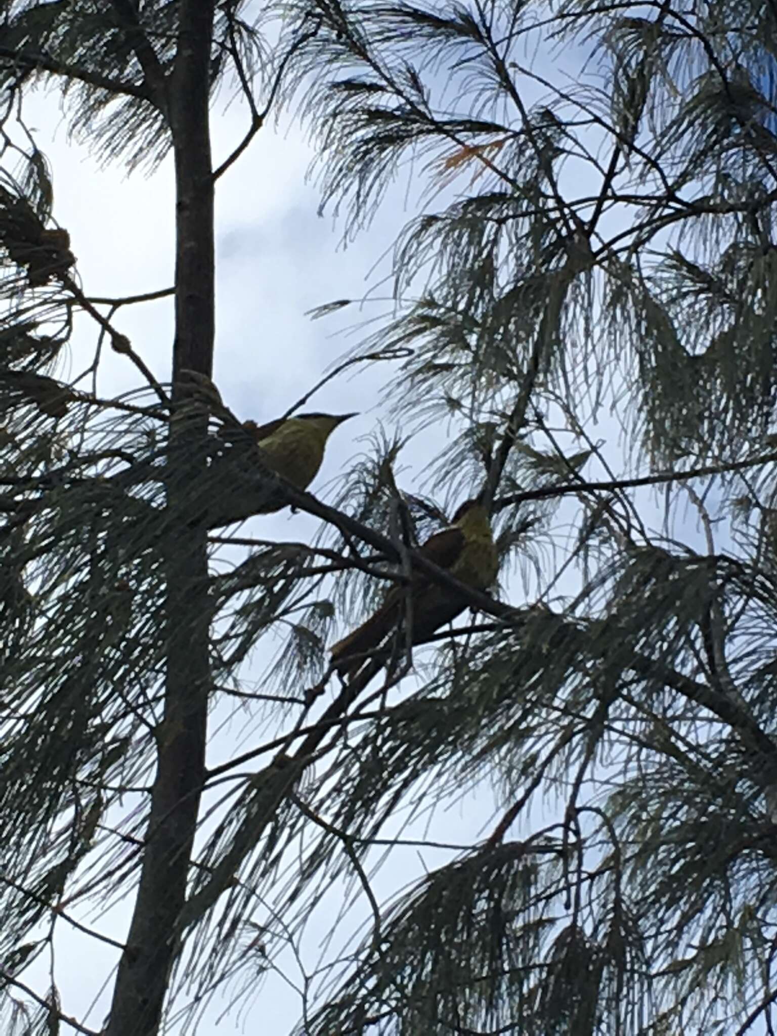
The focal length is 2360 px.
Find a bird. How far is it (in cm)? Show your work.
Position in the image: (427, 594)
Opposite edges: (340, 675), (489, 527)
Size in pixels = √((489 - 340)² + (675 - 527)²) = 210 px
Real size ≈ 17.5 cm
Depth = focal length × real size / size in pixels = 2360 × 17.5 / 210 = 196.7 cm
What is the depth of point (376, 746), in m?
1.502
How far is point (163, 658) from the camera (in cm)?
152.6
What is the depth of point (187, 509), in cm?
151.4
